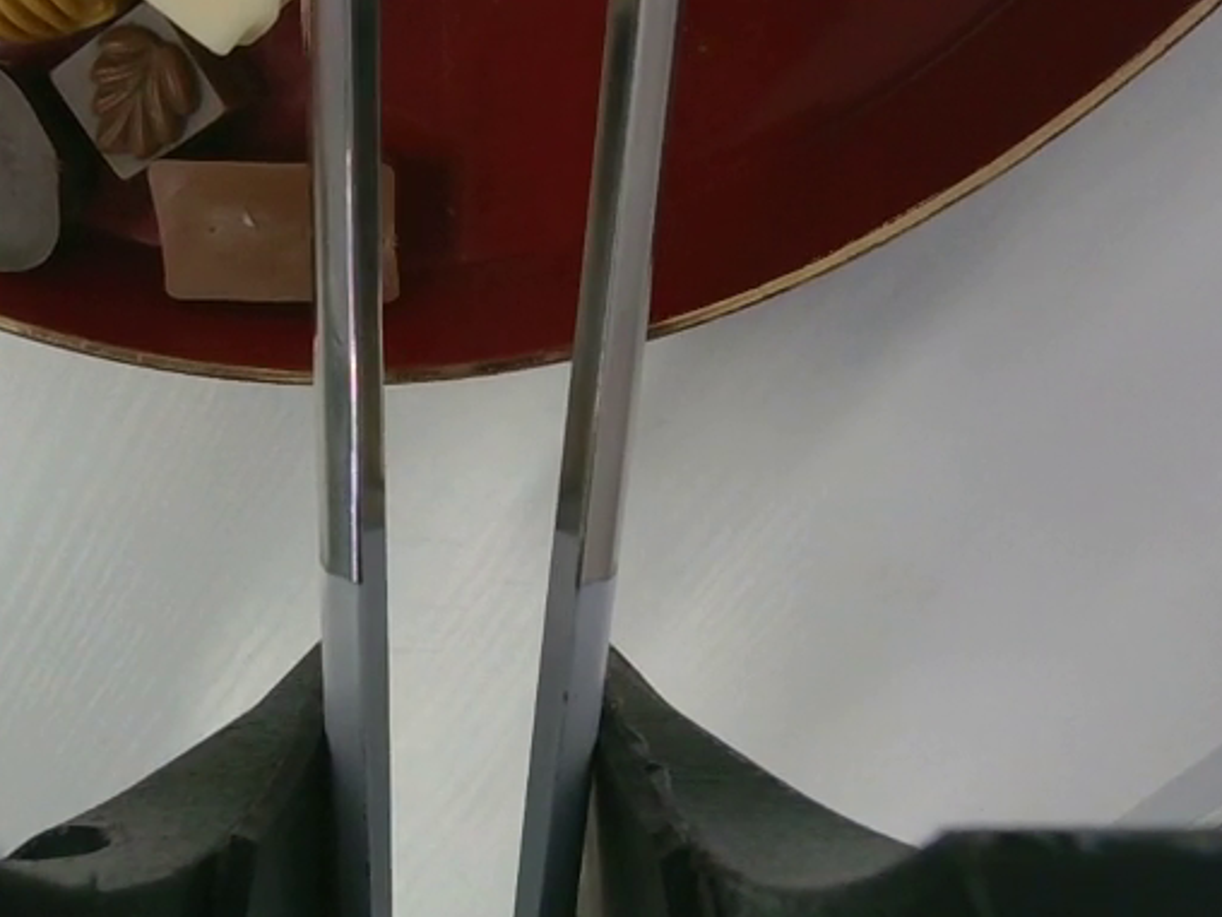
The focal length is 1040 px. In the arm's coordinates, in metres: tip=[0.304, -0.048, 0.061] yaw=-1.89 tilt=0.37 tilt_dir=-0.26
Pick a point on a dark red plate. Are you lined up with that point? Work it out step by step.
Dark red plate: at (886, 63)
Spot straight below the gripper: (472, 472)
Gap right in the picture ≈ 0.062 m
Gap up in the picture ≈ 0.072 m
Picture right, in the arm's axes = (cos(yaw), sin(yaw)) = (cos(-1.89), sin(-1.89)) = (-0.314, -0.949)
Picture up, in the arm's axes = (-sin(yaw), cos(yaw)) = (0.949, -0.314)
Move = gap right * picture right + gap up * picture up = 0.062 * (-0.314, -0.949) + 0.072 * (0.949, -0.314) = (0.049, -0.081) m
New position = tip + move = (0.304, -0.048) + (0.049, -0.081) = (0.353, -0.129) m
Length of the move = sqrt(0.049^2 + (-0.081)^2) = 0.095 m
Lined up (within 0.02 m)? 0.095 >= 0.02, so no
